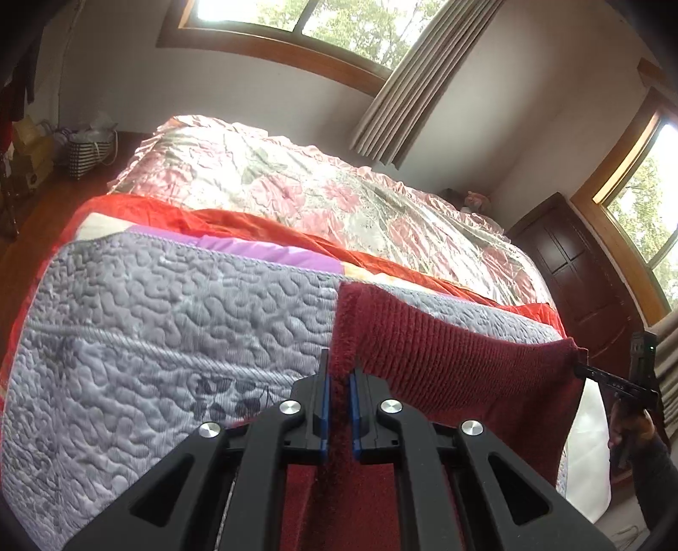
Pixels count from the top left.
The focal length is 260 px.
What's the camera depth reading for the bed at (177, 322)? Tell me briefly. Maybe 23.0 cm.
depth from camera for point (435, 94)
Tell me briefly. Around 115.8 cm.
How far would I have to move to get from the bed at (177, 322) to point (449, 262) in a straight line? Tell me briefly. About 96.6 cm, straight-line.
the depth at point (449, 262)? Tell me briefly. 97.6 cm, roughly.
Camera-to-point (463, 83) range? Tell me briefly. That's 115.9 cm.
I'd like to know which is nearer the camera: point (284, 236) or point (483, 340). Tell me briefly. Pretty sure it's point (483, 340).
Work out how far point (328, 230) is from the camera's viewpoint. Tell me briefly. 79.2 cm from the camera.
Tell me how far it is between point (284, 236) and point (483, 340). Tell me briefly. I'd say 57.4 cm.
